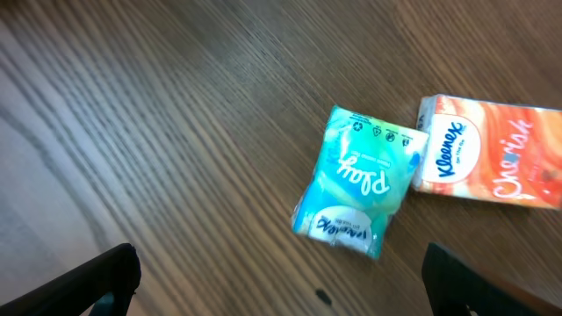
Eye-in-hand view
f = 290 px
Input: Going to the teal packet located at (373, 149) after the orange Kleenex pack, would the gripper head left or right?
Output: left
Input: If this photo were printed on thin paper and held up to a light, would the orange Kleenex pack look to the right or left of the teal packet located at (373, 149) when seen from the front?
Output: right
